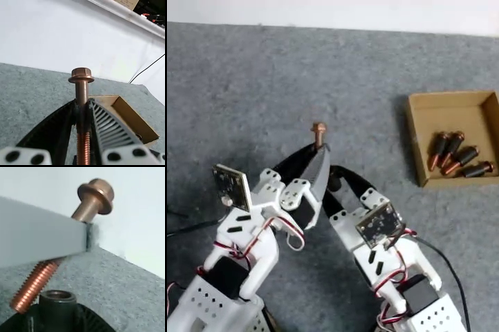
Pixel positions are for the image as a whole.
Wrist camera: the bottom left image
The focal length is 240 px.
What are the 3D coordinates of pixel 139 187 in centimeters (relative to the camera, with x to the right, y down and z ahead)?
(10.5, -11.5, 45.6)

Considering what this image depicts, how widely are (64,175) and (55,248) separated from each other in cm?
47.1

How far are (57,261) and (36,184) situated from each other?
506 mm

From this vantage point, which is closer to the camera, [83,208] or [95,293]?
[83,208]

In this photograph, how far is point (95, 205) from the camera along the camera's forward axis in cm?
12.2

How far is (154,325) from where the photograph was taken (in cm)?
33.3

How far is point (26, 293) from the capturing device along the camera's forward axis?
0.11 metres

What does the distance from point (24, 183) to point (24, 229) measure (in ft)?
1.84

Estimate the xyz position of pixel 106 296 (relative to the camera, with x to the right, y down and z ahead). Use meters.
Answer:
(0.038, 0.073, 0.367)

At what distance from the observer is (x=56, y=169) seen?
541 mm

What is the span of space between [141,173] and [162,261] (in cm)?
16.7

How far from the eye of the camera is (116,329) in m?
0.30

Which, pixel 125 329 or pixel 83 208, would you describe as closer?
pixel 83 208

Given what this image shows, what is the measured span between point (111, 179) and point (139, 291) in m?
0.23

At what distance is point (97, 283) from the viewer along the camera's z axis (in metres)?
0.39

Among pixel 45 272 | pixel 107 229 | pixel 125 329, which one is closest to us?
pixel 45 272

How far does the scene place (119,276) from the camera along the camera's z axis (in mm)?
431

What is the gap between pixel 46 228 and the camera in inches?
3.38

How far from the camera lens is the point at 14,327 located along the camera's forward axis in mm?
99

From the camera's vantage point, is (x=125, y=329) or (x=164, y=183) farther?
(x=164, y=183)

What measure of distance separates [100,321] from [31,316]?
0.03 meters

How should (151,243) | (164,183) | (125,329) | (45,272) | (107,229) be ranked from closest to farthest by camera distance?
(45,272) → (125,329) → (164,183) → (151,243) → (107,229)

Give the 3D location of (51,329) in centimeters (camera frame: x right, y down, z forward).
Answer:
(-1.5, 3.9, 11.4)
